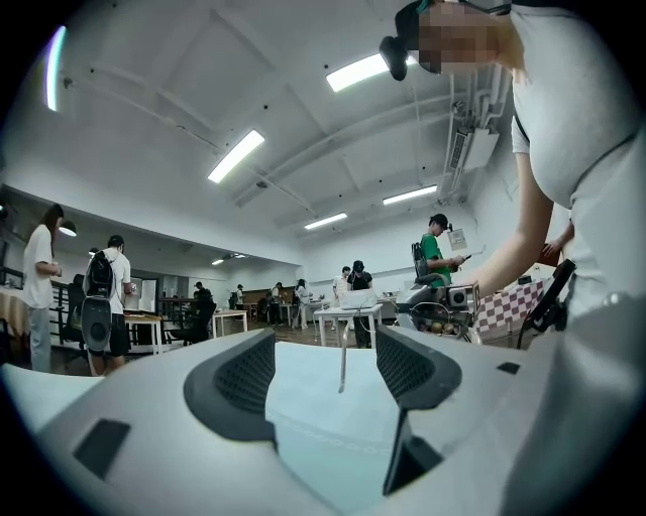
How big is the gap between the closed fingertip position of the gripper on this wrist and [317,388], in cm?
38.6

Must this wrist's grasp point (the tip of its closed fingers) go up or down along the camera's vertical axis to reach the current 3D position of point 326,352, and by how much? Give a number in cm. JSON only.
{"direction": "down", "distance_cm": 37.8}

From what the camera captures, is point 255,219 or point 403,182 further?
point 255,219

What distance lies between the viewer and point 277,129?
2091 mm

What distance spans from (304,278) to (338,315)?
11.729ft

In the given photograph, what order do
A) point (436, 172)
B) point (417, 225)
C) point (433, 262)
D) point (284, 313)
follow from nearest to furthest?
point (433, 262), point (436, 172), point (417, 225), point (284, 313)

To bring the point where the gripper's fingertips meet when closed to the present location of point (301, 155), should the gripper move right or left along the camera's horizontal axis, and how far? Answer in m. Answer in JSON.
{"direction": "left", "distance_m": 0.472}

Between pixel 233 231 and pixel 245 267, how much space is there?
8.860 ft

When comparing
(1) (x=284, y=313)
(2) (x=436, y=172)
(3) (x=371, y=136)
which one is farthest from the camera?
(1) (x=284, y=313)

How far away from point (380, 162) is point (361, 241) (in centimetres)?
242.6

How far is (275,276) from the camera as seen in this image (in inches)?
231.07

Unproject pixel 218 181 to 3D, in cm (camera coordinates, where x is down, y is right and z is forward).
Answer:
(-116.9, -171.2, 201.9)

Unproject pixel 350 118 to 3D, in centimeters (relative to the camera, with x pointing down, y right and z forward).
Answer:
(-221.5, 41.1, 197.0)

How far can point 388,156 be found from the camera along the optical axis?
269.0 cm

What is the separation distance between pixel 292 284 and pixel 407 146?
5277 millimetres

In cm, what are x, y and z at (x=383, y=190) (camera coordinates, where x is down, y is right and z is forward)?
(-159.8, 144.2, 352.9)

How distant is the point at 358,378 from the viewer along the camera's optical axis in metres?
0.369

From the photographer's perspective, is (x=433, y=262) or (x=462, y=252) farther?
(x=462, y=252)

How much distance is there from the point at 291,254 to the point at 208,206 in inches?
113.50

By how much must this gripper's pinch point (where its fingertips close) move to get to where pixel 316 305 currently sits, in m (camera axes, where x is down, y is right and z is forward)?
(1.564, -0.288, 4.535)

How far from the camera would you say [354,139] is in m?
2.229

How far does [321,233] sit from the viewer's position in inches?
214.17

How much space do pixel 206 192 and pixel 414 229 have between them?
5.485 m

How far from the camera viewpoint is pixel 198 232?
103.30 inches

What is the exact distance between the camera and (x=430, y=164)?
9.038 ft

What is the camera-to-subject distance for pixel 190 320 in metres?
1.844
